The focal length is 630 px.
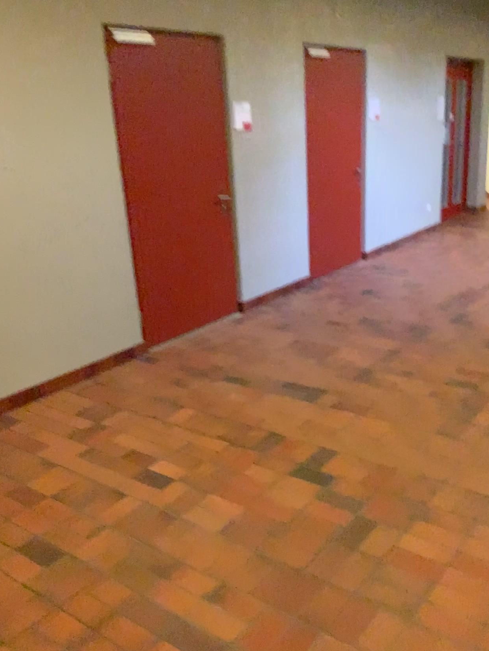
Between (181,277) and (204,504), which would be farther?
(181,277)

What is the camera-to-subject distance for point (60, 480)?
295cm

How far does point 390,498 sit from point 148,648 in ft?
3.89

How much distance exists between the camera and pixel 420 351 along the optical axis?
4.21 metres

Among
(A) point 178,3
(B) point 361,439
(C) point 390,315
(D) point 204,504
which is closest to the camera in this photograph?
(D) point 204,504

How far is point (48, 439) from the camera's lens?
11.1 feet

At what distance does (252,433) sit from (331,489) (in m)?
0.68

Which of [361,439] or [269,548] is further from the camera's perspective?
[361,439]

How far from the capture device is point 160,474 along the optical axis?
2954 mm

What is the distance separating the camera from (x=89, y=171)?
13.2 ft

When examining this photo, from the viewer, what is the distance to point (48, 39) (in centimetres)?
365

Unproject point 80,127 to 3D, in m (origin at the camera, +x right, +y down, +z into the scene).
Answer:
(-1.01, -1.23, 3.92)

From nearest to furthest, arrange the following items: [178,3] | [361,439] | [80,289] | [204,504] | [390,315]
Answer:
[204,504] < [361,439] < [80,289] < [178,3] < [390,315]

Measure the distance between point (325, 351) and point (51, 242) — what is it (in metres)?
1.94

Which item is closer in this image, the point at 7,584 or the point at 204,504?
the point at 7,584

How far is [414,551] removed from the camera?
2.30m

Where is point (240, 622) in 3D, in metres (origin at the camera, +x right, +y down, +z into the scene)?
(-0.01, 0.97, 2.03)

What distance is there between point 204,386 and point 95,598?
1882 mm

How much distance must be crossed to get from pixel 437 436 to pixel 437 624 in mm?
1293

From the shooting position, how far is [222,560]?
2330mm

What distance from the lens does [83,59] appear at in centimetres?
386

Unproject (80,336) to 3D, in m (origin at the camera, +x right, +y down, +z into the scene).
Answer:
(-1.08, 0.07, 4.15)

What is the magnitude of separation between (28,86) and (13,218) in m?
0.75
